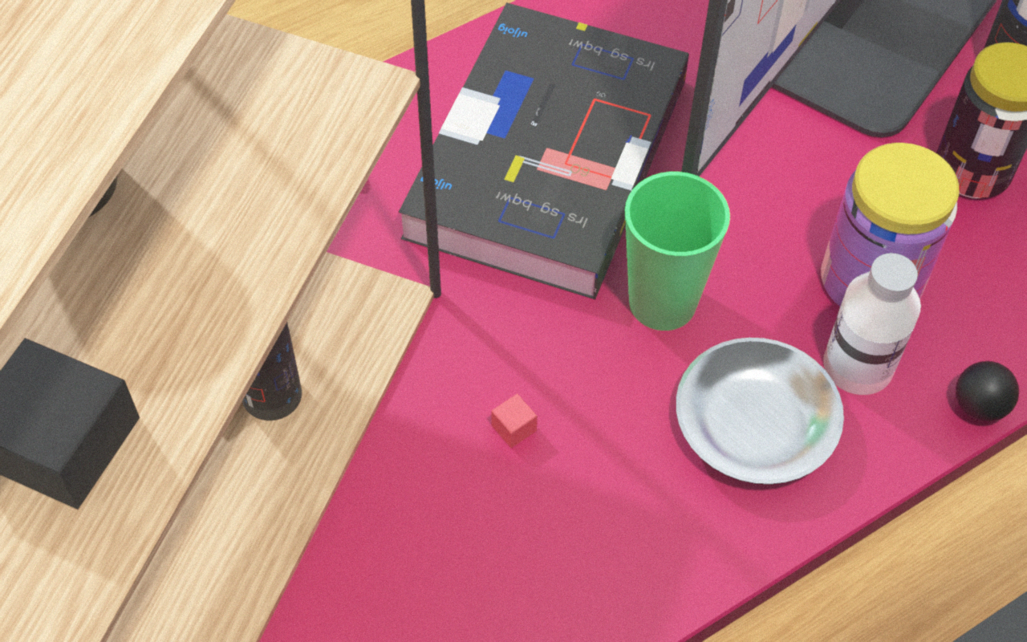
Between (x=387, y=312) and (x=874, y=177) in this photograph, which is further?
(x=387, y=312)

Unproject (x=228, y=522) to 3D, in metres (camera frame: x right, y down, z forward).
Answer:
(-0.192, 0.135, 1.022)

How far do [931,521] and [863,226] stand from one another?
3.424ft

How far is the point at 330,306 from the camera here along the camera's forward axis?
111.6cm

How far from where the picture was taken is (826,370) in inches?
43.08

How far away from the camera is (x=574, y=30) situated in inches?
48.37

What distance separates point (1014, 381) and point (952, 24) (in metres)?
0.364

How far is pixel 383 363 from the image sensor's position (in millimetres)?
1090

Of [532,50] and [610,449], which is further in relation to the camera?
[532,50]

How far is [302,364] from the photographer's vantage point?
42.87 inches

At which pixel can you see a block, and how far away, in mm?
(60, 422), 749 mm

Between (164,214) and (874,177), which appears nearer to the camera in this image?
(164,214)

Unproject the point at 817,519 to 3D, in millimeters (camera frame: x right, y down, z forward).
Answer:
(207, 135, 1034)

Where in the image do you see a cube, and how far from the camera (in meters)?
(513, 420), 1.047 meters

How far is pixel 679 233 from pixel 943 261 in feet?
0.699

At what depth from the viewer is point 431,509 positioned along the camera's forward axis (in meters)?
1.035

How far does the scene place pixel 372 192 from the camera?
118.2cm

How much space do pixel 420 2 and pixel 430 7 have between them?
1.638m

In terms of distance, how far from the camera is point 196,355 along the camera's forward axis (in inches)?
32.19
